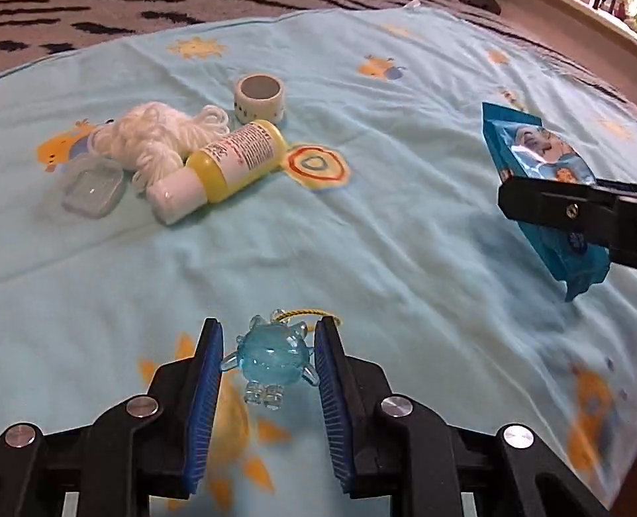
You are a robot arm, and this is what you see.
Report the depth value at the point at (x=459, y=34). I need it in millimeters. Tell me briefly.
The point at (x=459, y=34) lies at roughly 559 millimeters from the camera.

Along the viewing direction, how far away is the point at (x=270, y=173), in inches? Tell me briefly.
The distance from the camera to the point at (x=270, y=173) is 9.2 inches.

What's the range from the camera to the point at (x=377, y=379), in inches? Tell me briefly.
The camera sees the point at (x=377, y=379) at a depth of 3.5 inches.

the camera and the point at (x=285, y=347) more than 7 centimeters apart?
yes

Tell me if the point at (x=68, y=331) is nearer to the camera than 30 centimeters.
yes

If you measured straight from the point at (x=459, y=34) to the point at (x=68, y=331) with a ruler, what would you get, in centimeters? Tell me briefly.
Going straight from the point at (x=459, y=34) to the point at (x=68, y=331) covers 66.0 centimeters.

